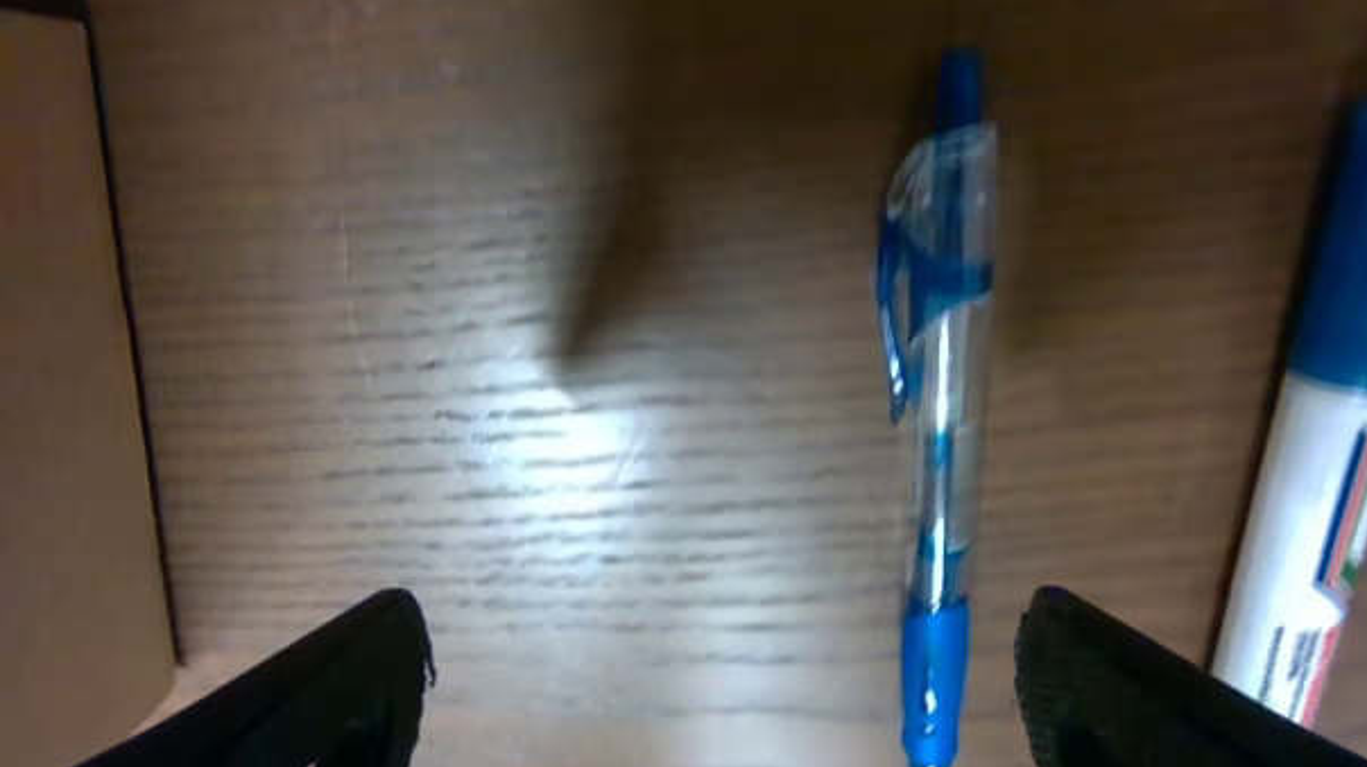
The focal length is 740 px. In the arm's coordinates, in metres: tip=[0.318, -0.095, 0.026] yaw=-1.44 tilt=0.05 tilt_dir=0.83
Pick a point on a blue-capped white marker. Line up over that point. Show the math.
Blue-capped white marker: at (1327, 464)
Going straight down, the gripper lands at: (725, 488)
Offset right in the picture ≈ 0.089 m
Offset up in the picture ≈ 0.017 m
Picture right, in the arm's axes = (cos(yaw), sin(yaw)) = (cos(-1.44), sin(-1.44)) = (0.130, -0.991)
Picture up, in the arm's axes = (-sin(yaw), cos(yaw)) = (0.991, 0.130)
Move = offset right × picture right + offset up × picture up = 0.089 × (0.130, -0.991) + 0.017 × (0.991, 0.130) = (0.028, -0.086) m
Goal = tip + move = (0.318, -0.095) + (0.028, -0.086) = (0.346, -0.181) m
Distance to move = √(0.028² + (-0.086)²) = 0.090 m
Lined up before moving (within 0.02 m)? 0.090 ≥ 0.02, so no
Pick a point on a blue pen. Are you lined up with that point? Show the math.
Blue pen: at (929, 428)
Going straight down, the gripper lands at: (725, 488)
Offset right in the picture ≈ 0.032 m
Offset up in the picture ≈ 0.017 m
Picture right, in the arm's axes = (cos(yaw), sin(yaw)) = (cos(-1.44), sin(-1.44)) = (0.130, -0.991)
Picture up, in the arm's axes = (-sin(yaw), cos(yaw)) = (0.991, 0.130)
Move = offset right × picture right + offset up × picture up = 0.032 × (0.130, -0.991) + 0.017 × (0.991, 0.130) = (0.021, -0.030) m
Goal = tip + move = (0.318, -0.095) + (0.021, -0.030) = (0.339, -0.125) m
Distance to move = √(0.021² + (-0.030)²) = 0.037 m
Lined up (within 0.02 m)? 0.037 ≥ 0.02, so no
